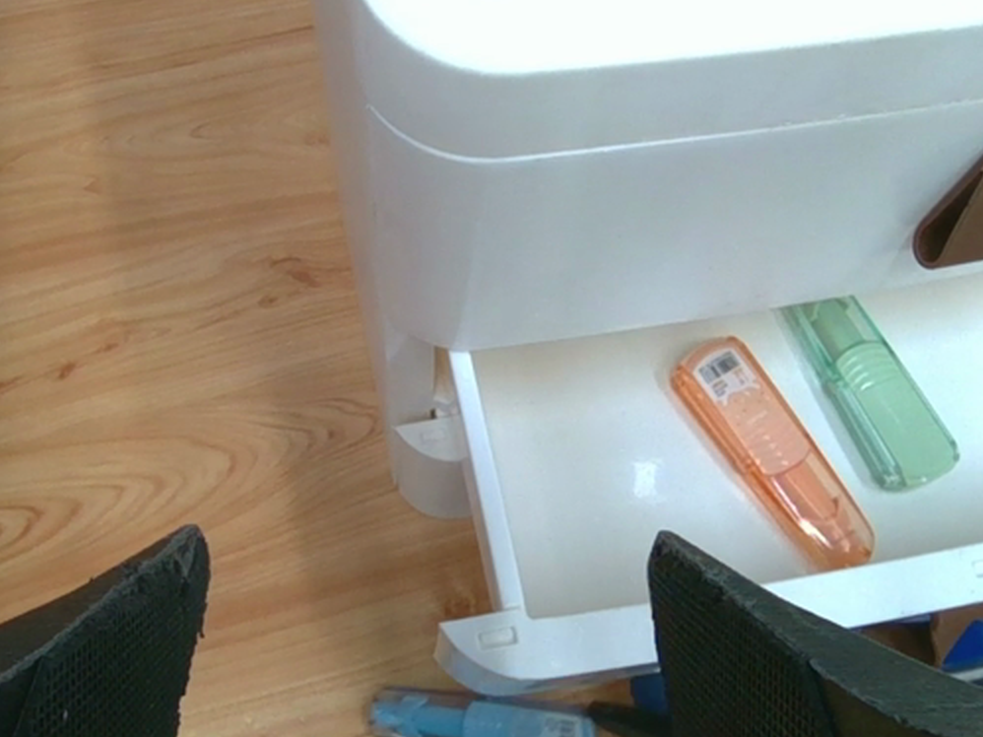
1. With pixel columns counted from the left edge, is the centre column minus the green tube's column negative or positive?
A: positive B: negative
B
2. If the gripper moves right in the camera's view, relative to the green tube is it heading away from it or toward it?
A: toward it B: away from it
A
